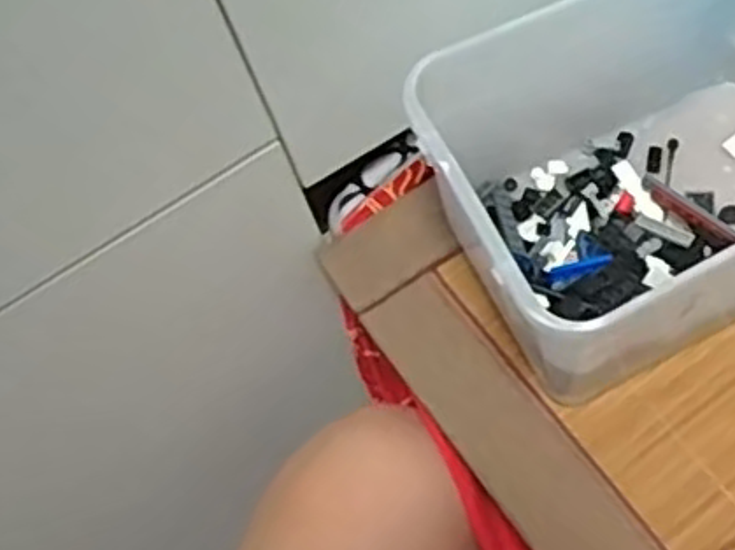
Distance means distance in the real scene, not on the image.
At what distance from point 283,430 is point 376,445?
0.161 metres

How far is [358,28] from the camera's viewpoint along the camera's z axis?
46.8 centimetres

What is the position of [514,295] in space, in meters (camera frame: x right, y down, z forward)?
(0.058, 0.008, 0.382)

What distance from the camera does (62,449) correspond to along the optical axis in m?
0.554

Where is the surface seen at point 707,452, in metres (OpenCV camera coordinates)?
(0.162, 0.086, 0.452)

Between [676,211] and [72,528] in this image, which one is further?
[72,528]

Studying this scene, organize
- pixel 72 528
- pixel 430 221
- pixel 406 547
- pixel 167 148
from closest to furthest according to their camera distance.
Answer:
pixel 167 148, pixel 406 547, pixel 430 221, pixel 72 528

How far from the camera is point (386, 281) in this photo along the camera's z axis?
52.4 centimetres

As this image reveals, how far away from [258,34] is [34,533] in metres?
0.315

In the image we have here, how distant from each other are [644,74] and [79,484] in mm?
384

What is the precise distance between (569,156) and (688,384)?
0.148 metres

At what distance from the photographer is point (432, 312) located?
51.5 cm

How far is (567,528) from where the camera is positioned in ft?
1.477

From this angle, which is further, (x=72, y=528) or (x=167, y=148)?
(x=72, y=528)

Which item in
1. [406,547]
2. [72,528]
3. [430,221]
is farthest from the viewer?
[72,528]

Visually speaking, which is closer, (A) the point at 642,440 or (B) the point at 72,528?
(A) the point at 642,440

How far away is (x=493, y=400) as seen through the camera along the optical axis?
19.15 inches

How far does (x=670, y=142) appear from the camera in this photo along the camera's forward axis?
0.530 metres

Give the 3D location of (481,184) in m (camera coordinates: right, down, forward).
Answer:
(0.062, -0.049, 0.529)

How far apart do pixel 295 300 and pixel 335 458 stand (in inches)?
4.39

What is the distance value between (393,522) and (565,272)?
0.145 metres

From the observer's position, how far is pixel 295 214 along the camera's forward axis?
52.0 centimetres

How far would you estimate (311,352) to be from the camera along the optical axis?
0.608m
